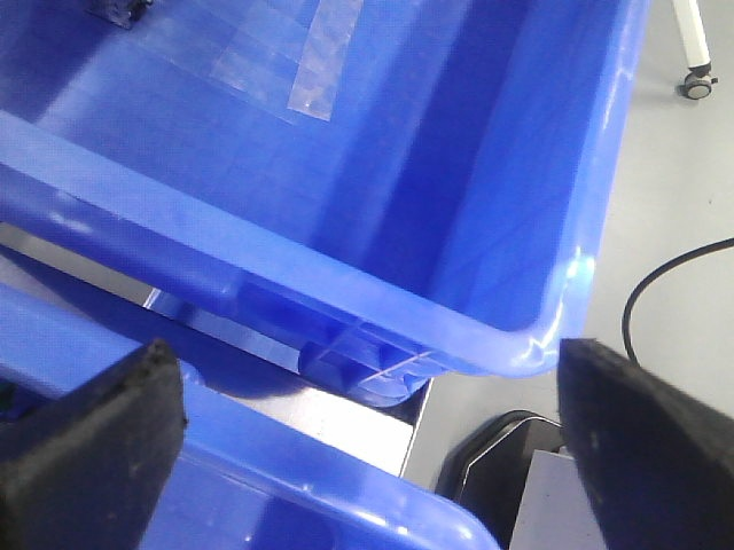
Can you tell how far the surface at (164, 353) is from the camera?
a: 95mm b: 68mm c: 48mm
a

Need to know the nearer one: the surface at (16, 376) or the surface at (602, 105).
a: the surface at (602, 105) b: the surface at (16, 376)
b

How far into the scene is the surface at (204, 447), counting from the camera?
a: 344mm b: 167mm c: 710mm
b

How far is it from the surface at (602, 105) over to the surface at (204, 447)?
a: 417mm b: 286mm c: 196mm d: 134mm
c

